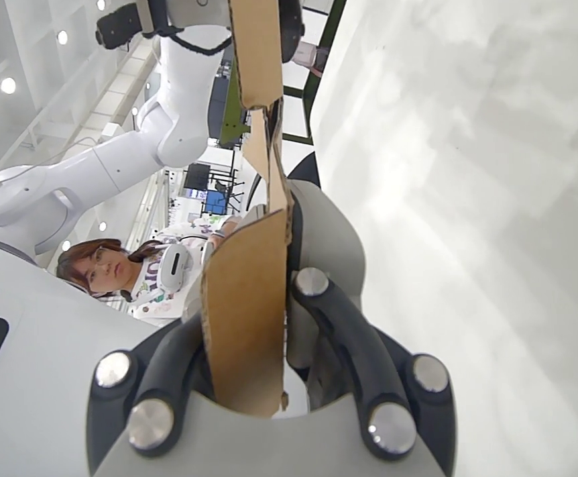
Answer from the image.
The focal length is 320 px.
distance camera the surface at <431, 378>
0.071 m.
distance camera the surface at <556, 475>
0.153 m.
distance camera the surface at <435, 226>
0.259 m.
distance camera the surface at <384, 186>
0.344 m.
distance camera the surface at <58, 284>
0.424 m.
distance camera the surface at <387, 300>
0.329 m.
